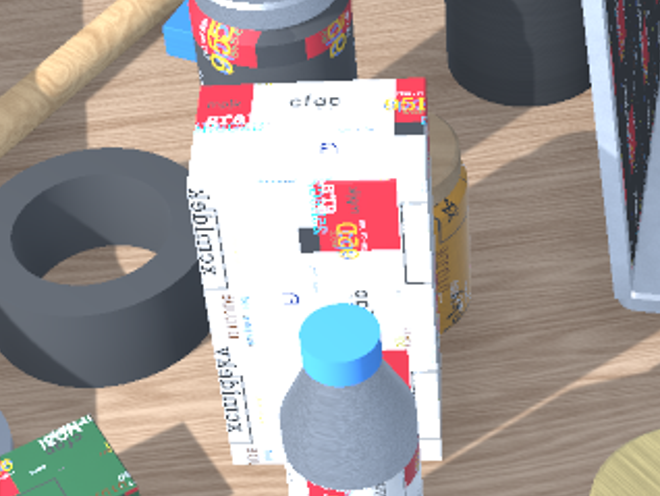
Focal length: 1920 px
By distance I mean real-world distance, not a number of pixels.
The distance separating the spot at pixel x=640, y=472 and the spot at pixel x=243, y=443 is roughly 9.1 in.
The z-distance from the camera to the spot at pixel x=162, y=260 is 34.7 in.
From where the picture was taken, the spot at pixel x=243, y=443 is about 33.1 in away.
